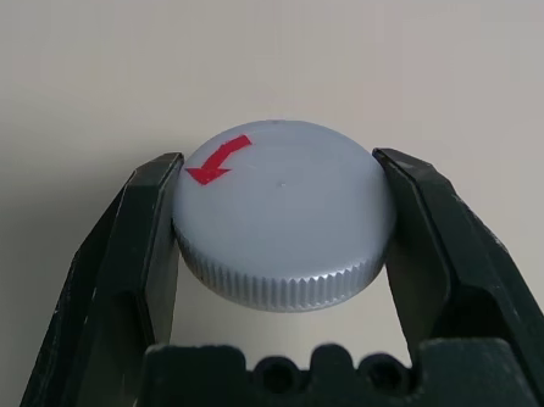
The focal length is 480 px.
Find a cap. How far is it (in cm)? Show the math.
Location: (283, 211)
Edge pixels: (173, 216), (394, 216)
Apparent size = 394 - 173 = 221 px
Physical size ≈ 4.7 cm
Distance = focal length * physical size / apparent size = 480 * 4.7 / 221 = 10.2 cm
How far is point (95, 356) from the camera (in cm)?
6.9
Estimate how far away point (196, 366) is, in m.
0.061
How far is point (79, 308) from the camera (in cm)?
7.6
